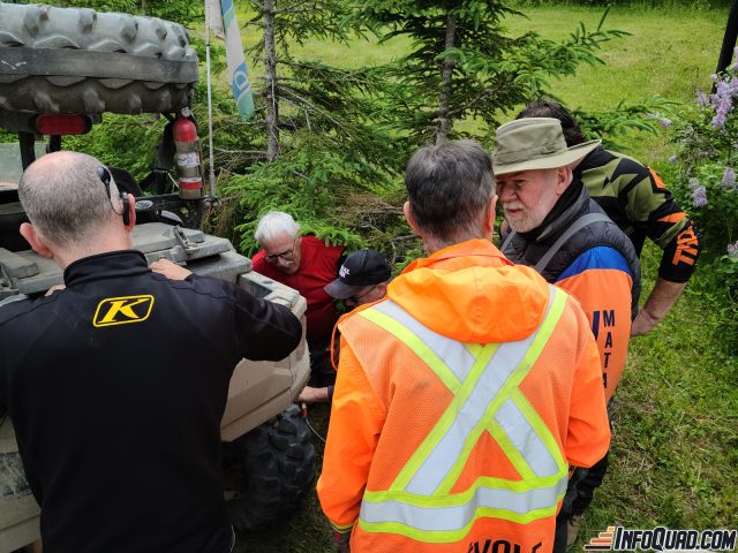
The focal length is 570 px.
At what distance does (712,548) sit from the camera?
3.33 m

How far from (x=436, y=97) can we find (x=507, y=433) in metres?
3.74

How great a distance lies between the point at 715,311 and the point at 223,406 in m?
5.13

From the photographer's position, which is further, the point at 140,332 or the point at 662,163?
the point at 662,163

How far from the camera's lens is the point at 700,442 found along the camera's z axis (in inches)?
160

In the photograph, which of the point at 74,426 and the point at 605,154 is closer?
the point at 74,426

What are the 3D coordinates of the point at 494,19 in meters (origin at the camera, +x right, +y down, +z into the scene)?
(0.96, -1.97, 4.36)

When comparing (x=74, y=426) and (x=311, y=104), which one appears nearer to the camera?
(x=74, y=426)

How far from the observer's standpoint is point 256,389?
251 centimetres

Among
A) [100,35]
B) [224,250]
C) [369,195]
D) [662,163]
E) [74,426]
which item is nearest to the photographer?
[74,426]

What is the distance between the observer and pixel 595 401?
178 centimetres

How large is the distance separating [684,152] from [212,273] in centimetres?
587

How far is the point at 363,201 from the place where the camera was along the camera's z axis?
499 cm

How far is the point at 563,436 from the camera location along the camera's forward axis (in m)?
1.77

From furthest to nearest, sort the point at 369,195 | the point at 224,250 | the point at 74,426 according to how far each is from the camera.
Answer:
the point at 369,195 > the point at 224,250 > the point at 74,426

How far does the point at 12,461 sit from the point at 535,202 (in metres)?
2.18

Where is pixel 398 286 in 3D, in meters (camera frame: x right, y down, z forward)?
(0.08, 0.03, 1.64)

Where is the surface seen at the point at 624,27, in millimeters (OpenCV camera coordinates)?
(8747, -8550, 19500)

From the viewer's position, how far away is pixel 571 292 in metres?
2.30

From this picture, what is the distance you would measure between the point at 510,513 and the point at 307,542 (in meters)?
2.00

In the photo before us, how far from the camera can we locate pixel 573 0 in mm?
22234

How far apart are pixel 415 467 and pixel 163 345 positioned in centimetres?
80

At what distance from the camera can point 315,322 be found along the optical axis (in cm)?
416
